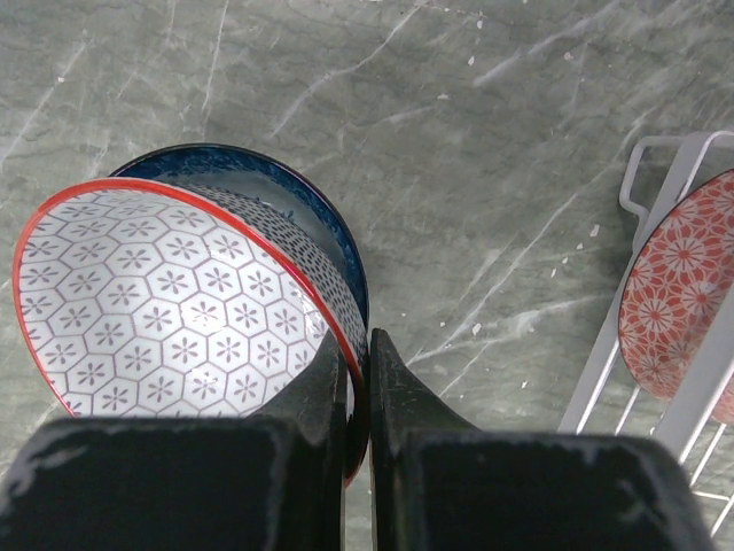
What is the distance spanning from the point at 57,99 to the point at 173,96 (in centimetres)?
5.6

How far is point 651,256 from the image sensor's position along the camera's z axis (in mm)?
178

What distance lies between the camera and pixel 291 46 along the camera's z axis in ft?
0.690

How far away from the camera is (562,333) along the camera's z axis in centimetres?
25.9

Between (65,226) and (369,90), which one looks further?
(369,90)

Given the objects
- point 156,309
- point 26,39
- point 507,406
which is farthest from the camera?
point 507,406

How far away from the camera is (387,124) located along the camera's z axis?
0.728ft

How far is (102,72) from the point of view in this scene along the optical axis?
212 mm

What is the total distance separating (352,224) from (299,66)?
3.17 inches

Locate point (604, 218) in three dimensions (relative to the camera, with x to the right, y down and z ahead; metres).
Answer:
(0.128, -0.032, 0.238)

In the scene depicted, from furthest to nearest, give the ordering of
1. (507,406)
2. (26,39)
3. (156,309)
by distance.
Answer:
(507,406) → (26,39) → (156,309)

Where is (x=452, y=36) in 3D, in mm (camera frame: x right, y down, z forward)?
(41, -114, 210)

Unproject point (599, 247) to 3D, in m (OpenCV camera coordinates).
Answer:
(0.127, -0.017, 0.243)

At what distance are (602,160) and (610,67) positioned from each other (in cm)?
4.4

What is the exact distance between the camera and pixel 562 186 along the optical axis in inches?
9.15

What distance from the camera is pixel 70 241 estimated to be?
0.472 ft

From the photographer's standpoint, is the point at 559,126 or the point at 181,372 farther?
the point at 559,126

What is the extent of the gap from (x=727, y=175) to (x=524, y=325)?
118mm

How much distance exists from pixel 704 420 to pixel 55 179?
0.299m

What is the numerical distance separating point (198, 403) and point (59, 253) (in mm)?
70

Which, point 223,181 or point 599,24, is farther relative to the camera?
point 599,24

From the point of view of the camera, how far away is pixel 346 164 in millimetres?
227

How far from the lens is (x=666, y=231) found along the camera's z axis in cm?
17.6
